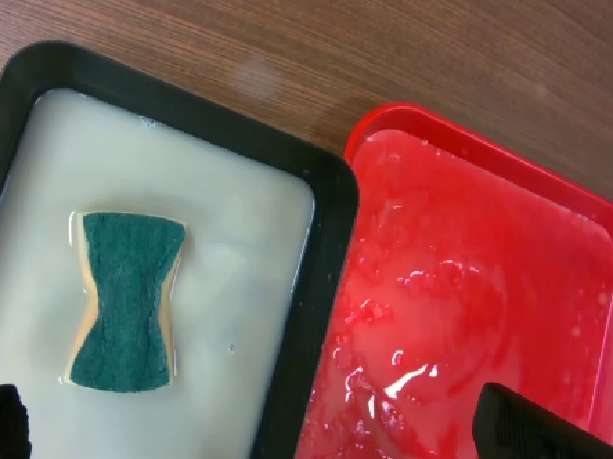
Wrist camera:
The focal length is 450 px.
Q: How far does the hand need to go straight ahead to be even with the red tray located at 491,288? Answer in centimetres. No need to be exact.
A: Close to 22 cm.
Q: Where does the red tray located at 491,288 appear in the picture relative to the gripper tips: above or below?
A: The red tray located at 491,288 appears above the gripper tips in the picture.
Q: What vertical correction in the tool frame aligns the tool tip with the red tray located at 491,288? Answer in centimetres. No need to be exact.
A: It's 10 cm down.
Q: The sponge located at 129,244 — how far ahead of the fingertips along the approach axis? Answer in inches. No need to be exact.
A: Approx. 5 in.
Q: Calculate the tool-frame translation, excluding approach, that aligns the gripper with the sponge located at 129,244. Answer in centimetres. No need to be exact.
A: It's 6 cm left and 2 cm down.
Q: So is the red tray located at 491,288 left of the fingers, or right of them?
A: Right, as far as I can tell.
